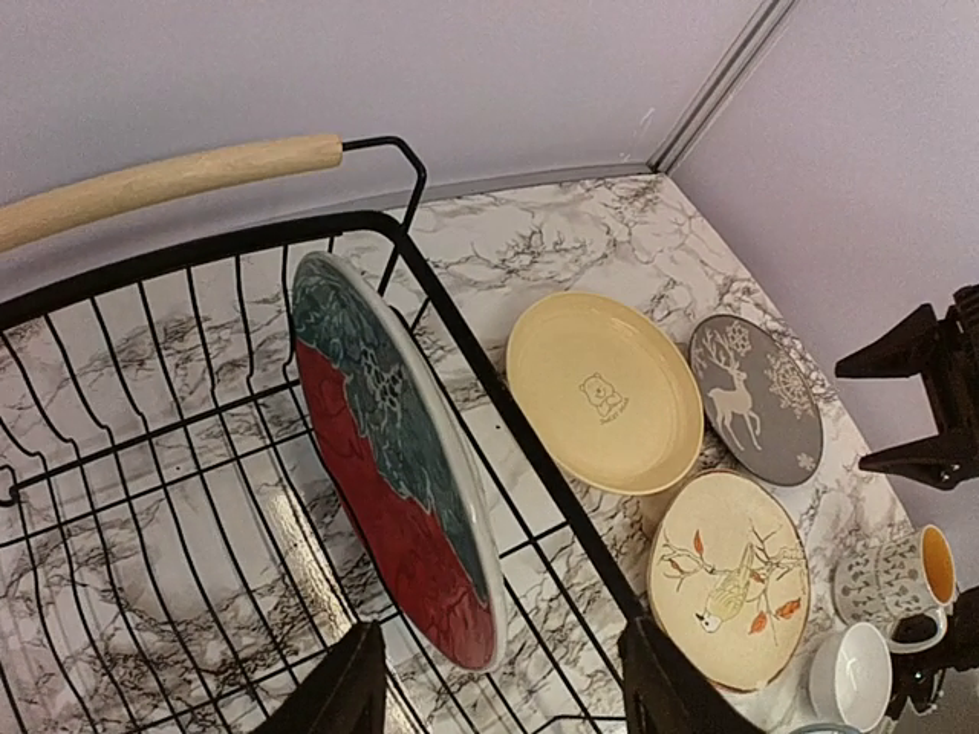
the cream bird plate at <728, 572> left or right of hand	Right.
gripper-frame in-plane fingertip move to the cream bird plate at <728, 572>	Right 0.20 m, down 0.23 m.
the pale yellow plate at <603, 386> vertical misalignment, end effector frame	Down 0.11 m.
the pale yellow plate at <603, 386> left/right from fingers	Right 0.09 m.
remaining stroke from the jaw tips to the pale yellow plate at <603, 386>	0.36 m.
